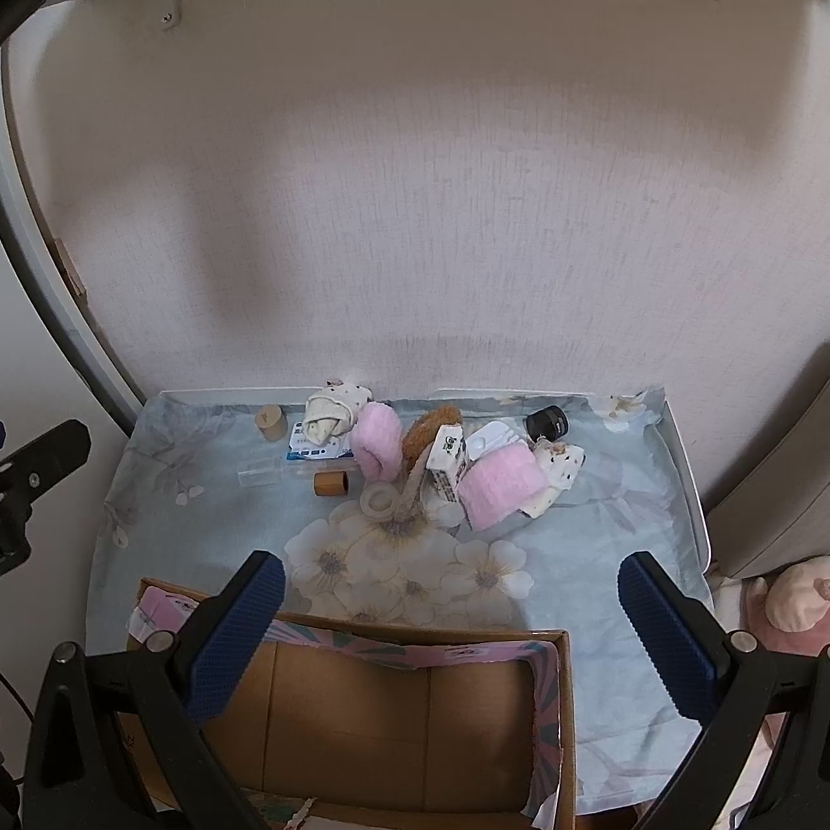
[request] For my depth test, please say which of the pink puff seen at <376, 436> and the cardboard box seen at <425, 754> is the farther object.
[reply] pink puff
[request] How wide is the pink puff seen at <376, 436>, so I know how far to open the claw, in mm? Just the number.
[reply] 45
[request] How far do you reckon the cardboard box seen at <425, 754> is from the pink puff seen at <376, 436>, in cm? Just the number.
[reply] 26.7
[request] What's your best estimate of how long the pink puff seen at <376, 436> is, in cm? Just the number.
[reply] 7.1
